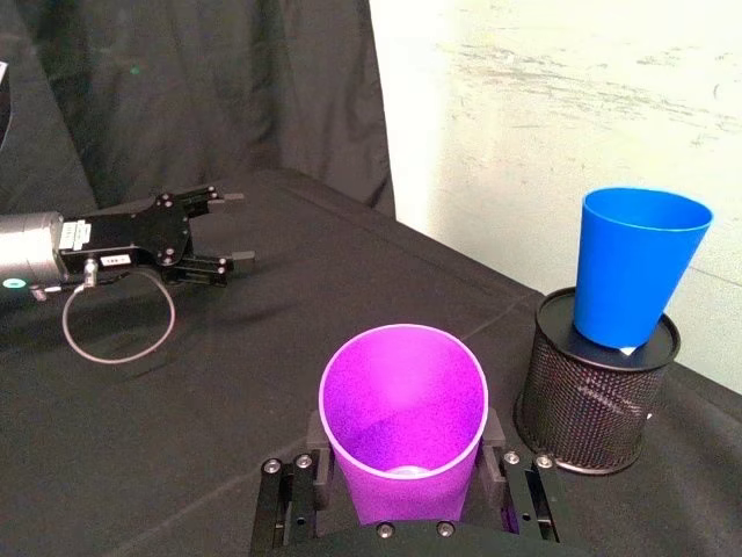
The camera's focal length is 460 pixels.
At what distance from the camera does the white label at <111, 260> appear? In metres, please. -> 0.373 metres
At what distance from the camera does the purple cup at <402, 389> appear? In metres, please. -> 0.175 metres
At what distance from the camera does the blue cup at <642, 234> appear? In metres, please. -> 0.227 metres
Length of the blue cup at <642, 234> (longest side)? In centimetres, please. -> 9.4 centimetres
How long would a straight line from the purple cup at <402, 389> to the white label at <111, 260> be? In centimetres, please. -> 30.5 centimetres
